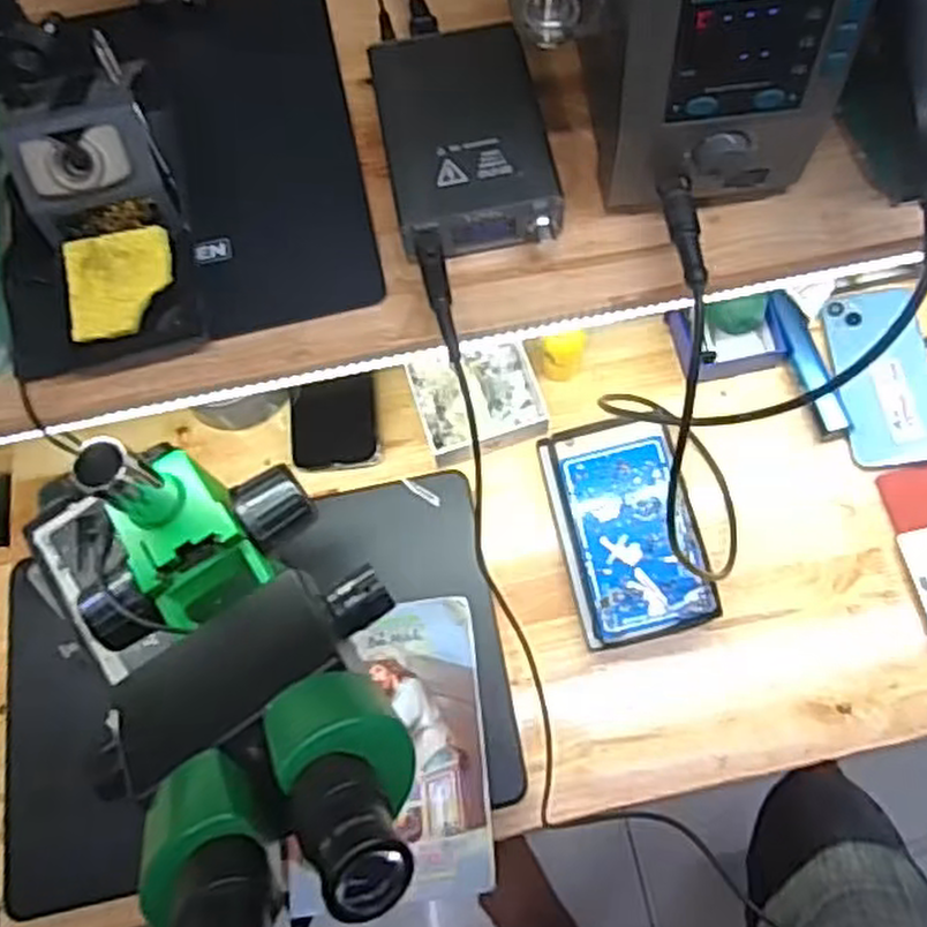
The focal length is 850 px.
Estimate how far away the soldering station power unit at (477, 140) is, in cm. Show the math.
Edges: (447, 33), (488, 250)
Real span ≈ 12.5 cm
Span in pixels = √((488 − 447)² + (250 − 33)²) = 221 px
Distance from the camera = focal length × real span ÷ span in pixels = 850 × 12.5 ÷ 221 = 48.1 cm
